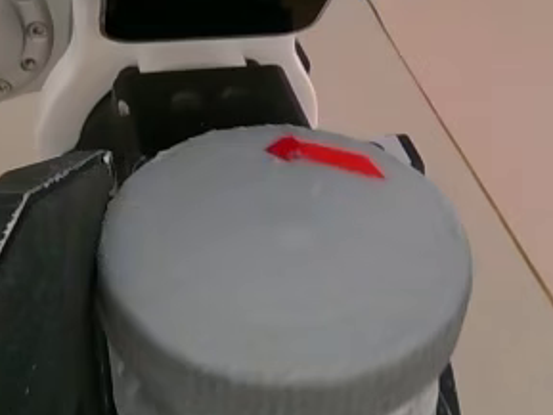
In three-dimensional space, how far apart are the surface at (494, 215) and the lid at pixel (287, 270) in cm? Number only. 38.5
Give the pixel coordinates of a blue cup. Not in the image
